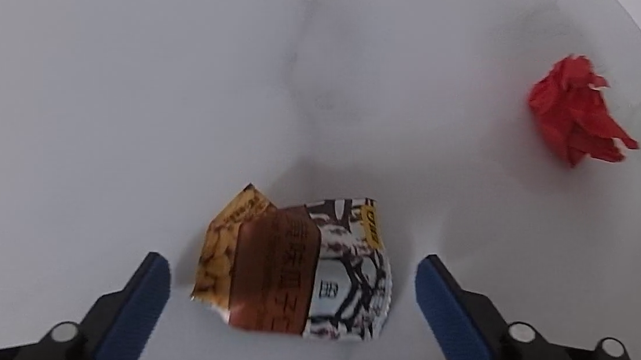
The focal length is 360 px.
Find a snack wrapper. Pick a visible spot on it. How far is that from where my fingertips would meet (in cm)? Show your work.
Where the fingertips would meet: at (290, 262), depth ≈ 13.1 cm
Snack wrapper: at (309, 270), depth ≈ 10.5 cm
Ahead = object depth - fingertip depth = 10.5 - 13.1 = -2.6 cm
Right of the fingertips ≈ 0.6 cm
Down from the fingertips ≈ -0.4 cm
Straight-line distance = sqrt(ahead^2 + right^2 + down^2) = sqrt((-2.6)^2 + 0.6^2 + (-0.4)^2) = 2.7 cm
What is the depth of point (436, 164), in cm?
15.0
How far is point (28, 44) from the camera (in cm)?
15.5
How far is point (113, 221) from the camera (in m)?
0.13
